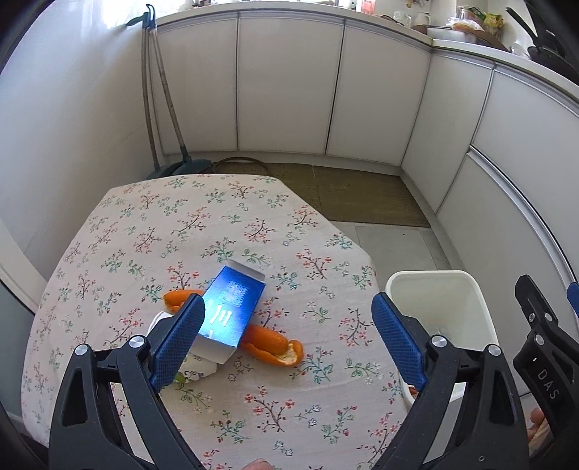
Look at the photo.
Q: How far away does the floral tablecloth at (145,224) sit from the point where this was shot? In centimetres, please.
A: Depth: 35.0 centimetres.
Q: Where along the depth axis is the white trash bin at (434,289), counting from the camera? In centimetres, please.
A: Around 35.0 centimetres.
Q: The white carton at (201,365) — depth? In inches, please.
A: Approximately 7.8 inches.
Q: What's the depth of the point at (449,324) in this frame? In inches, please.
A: Maybe 14.2 inches.
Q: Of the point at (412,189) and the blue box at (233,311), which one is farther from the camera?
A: Looks like the point at (412,189).
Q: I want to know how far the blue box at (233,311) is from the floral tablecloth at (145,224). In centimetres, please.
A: Looks like 26.9 centimetres.
